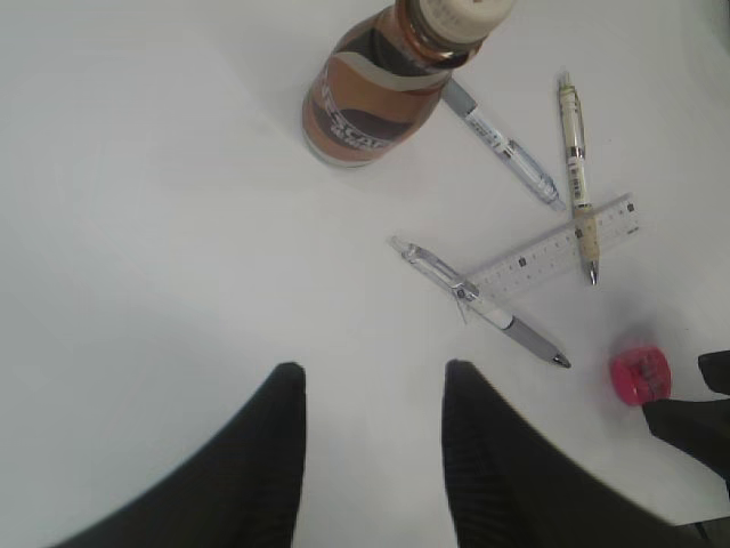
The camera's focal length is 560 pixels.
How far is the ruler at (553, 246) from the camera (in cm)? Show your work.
True span ≈ 2.8 cm
Endpoints: (547, 233), (565, 270)
Span in pixels = √((565 - 547)² + (270 - 233)²) = 41 px
Depth = focal length × true span / span in pixels = 560 × 2.8 / 41 = 38.2 cm
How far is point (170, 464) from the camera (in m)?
0.299
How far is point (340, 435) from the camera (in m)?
0.330
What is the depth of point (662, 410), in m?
0.346
